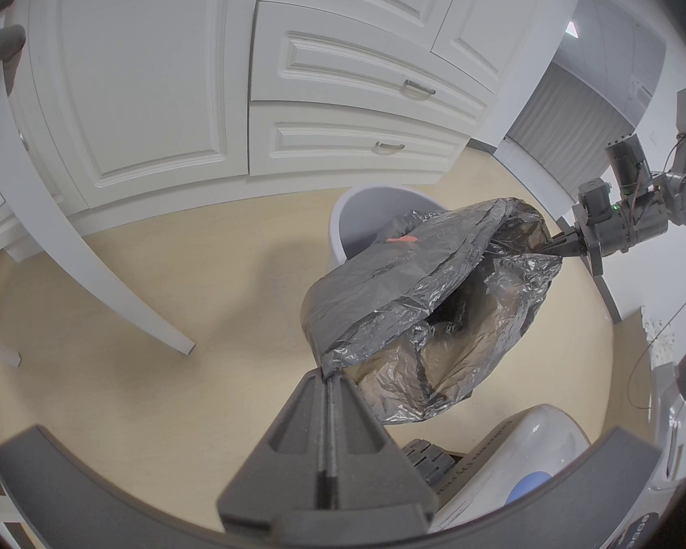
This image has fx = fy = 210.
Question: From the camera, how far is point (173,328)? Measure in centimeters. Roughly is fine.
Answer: 24 cm

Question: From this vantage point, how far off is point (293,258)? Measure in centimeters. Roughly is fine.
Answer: 46 cm

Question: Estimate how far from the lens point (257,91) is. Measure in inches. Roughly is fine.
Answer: 11 in

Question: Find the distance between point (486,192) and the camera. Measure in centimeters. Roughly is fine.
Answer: 108 cm

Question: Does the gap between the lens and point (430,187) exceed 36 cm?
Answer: yes

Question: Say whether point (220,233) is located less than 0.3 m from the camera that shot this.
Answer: no

